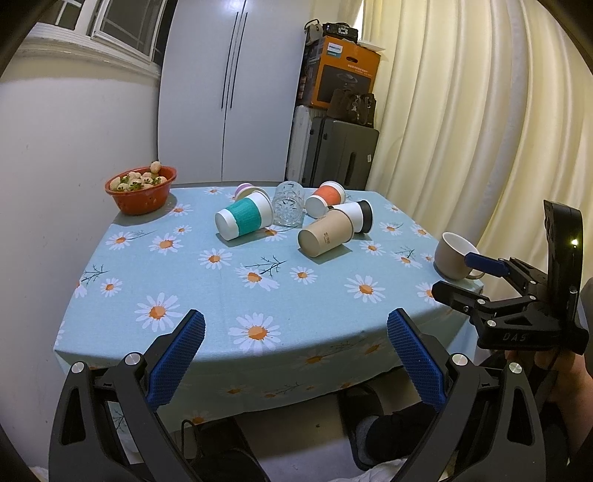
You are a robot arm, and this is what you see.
how far away is pixel <350, 171> from the camera in this shot
Round it.
Approximately 136 centimeters.
how far away is pixel <362, 385> from the camera in this shot
Round it.
Approximately 57 centimeters.
how far away is pixel <129, 303> from the camera in this shot
Round it.
Approximately 24 centimeters.
how far away is pixel <271, 269> from the camera in this shot
Round it.
Approximately 36 centimeters.
how far away is pixel <290, 297> from the camera in this shot
Round it.
Approximately 31 centimeters.
how far away is pixel <277, 135> from the camera in this shot
Round it.
Approximately 158 centimeters.
